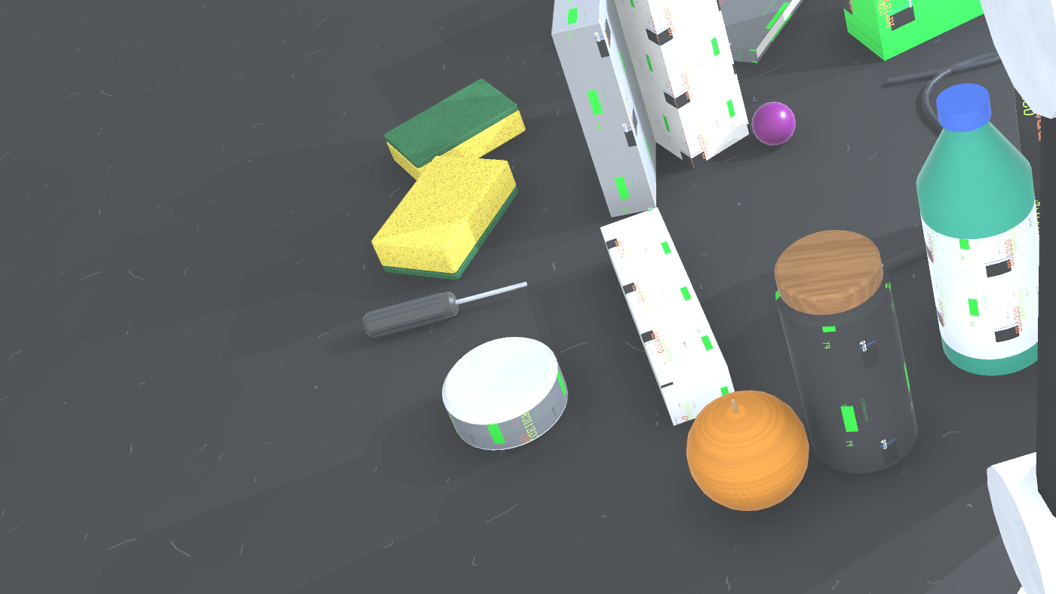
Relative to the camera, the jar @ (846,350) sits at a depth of 90.7 cm.
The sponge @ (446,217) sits 125.9 cm from the camera.
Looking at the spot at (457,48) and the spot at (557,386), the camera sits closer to the spot at (557,386).
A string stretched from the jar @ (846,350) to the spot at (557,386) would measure 24.5 cm.
